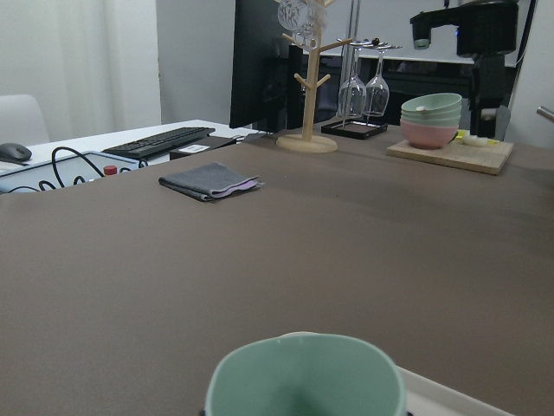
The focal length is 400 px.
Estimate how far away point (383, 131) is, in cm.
122.2
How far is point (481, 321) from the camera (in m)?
0.360
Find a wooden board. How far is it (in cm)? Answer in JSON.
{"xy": [487, 159], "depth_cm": 87.5}
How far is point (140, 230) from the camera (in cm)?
49.5
